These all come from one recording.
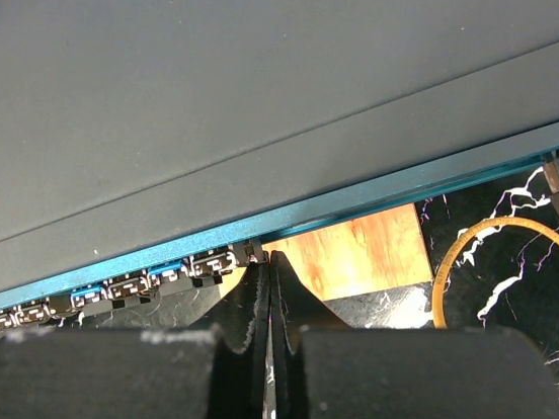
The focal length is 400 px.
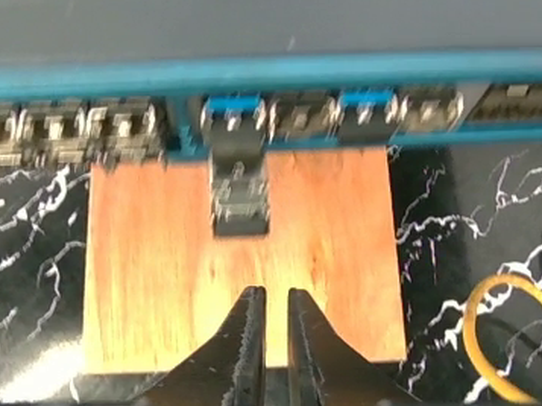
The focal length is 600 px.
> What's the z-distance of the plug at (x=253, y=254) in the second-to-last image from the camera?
The camera is 12 cm from the plug at (x=253, y=254) in the second-to-last image.
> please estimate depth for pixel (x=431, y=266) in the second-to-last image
I'd estimate 37 cm.
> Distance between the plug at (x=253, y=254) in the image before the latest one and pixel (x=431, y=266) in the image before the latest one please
Around 30 cm.
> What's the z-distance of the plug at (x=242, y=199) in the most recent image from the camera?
Looks like 14 cm.
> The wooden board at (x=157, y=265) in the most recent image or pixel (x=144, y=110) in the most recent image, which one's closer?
Looks like pixel (x=144, y=110) in the most recent image.
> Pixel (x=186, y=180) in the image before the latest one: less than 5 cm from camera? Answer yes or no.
No
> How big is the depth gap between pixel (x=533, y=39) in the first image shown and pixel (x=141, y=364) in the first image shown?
Just about 5 cm.
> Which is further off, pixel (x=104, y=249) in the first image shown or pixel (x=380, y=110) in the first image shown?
Pixel (x=104, y=249) in the first image shown is more distant.
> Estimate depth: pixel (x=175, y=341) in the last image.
The camera is 41 cm from pixel (x=175, y=341) in the last image.
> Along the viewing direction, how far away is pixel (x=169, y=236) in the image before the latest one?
10 cm, roughly.
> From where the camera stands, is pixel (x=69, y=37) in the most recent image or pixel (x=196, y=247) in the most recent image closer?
Pixel (x=69, y=37) in the most recent image is closer.
